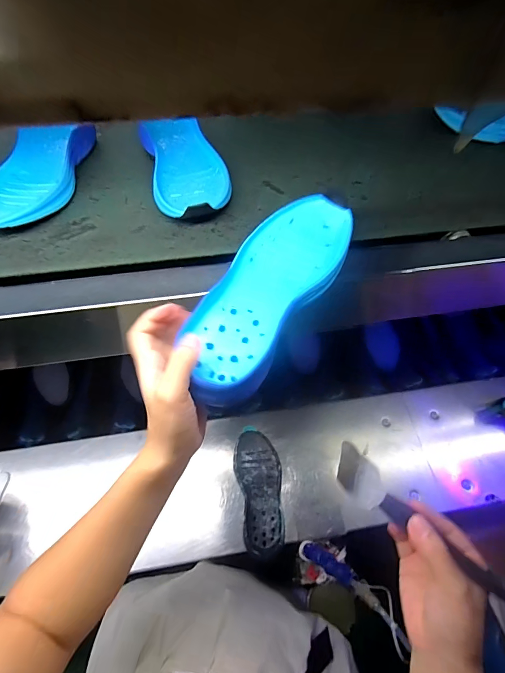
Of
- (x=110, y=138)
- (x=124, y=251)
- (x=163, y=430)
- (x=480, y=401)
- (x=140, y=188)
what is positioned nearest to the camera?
(x=163, y=430)

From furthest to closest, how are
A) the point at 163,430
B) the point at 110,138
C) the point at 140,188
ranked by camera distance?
the point at 110,138, the point at 140,188, the point at 163,430

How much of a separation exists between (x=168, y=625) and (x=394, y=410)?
0.540m

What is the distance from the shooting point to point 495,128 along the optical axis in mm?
507

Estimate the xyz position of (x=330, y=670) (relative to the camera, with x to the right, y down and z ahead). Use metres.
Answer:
(0.101, 0.430, 0.445)

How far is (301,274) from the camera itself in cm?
34.8

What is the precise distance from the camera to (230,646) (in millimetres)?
368

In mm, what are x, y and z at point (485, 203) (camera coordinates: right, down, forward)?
(305, -174, 452)

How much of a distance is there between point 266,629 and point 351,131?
0.703 metres

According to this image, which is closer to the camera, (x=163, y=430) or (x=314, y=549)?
(x=163, y=430)

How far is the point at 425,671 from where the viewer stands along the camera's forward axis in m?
0.267

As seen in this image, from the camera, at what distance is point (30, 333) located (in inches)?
28.20

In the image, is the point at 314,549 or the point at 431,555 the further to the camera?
the point at 314,549

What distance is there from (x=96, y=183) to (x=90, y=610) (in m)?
0.456

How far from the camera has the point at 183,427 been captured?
25.9cm

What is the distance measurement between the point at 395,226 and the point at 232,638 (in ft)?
1.655

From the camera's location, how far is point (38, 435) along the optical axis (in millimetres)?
705

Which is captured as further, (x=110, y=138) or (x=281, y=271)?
(x=110, y=138)

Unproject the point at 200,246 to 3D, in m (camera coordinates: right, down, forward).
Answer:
(-0.060, -0.103, 0.396)

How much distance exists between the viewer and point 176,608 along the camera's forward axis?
0.409 metres

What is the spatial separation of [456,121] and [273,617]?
74.7 centimetres

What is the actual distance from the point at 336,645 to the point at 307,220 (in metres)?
0.576

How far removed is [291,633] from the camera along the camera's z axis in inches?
16.37
